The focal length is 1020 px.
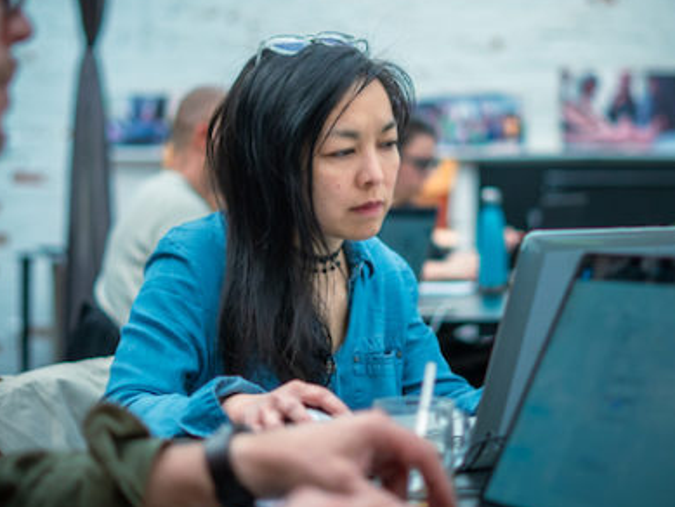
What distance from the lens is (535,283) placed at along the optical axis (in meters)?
1.15

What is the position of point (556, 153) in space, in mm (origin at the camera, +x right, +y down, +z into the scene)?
(1285, -586, 5940)

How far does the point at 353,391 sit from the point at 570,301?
67 cm

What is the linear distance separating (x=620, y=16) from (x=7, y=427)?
518 cm

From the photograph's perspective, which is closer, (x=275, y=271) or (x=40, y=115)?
(x=275, y=271)

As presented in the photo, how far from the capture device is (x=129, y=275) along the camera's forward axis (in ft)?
10.5

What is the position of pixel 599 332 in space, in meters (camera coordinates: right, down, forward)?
(0.24, 0.07, 0.94)

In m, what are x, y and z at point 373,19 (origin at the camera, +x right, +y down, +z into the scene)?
(0.22, -1.40, 6.11)

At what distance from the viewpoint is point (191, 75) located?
6.17 meters

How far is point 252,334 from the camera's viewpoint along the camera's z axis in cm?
152

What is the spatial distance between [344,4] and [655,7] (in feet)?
6.06

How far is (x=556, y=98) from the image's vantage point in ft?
19.7

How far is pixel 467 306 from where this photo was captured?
10.1ft

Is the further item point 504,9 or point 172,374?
point 504,9

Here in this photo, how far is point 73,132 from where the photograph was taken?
14.3ft

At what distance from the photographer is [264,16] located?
6.12m

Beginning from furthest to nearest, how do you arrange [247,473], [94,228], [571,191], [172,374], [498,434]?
[571,191]
[94,228]
[172,374]
[498,434]
[247,473]

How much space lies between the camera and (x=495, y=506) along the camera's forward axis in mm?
983

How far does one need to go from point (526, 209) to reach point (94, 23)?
2.56 m

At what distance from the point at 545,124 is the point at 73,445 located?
486 centimetres

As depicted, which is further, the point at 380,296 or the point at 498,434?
the point at 380,296

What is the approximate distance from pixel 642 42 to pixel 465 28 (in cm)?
105

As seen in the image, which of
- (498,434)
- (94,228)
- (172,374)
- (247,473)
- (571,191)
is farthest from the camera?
(571,191)
